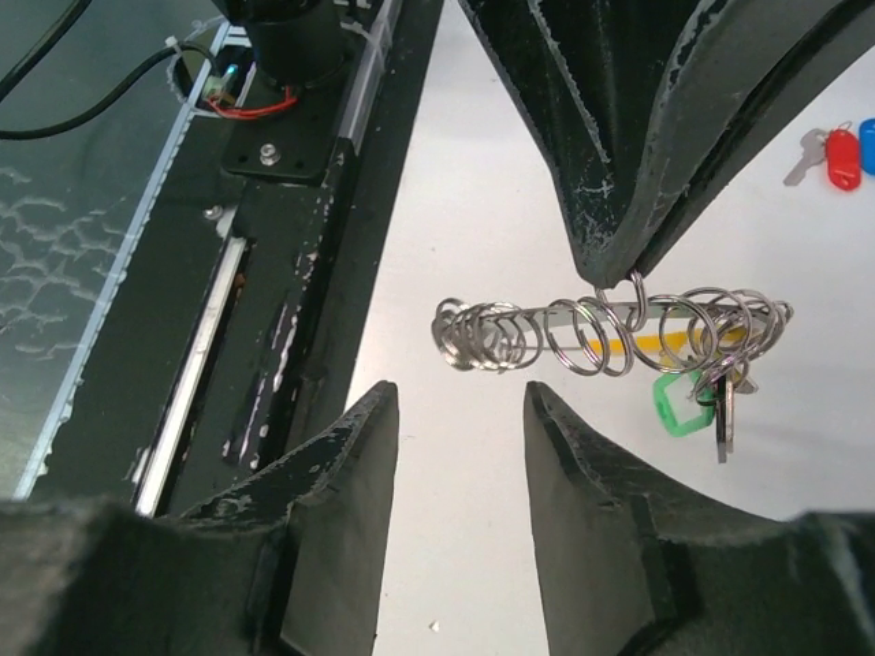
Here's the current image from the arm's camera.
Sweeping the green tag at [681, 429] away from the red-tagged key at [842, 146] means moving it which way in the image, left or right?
Left.
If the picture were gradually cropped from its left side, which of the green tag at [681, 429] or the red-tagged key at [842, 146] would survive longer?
The red-tagged key.
